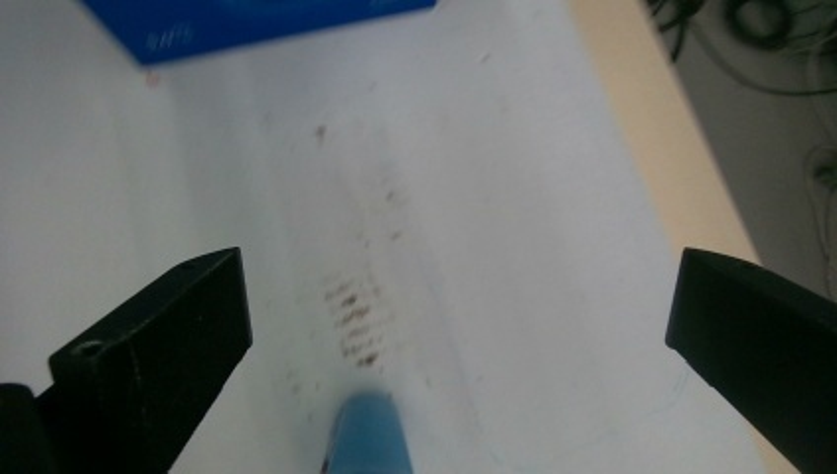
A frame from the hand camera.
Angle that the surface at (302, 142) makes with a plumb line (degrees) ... 90
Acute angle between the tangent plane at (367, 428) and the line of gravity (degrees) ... 3
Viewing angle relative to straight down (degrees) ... 12
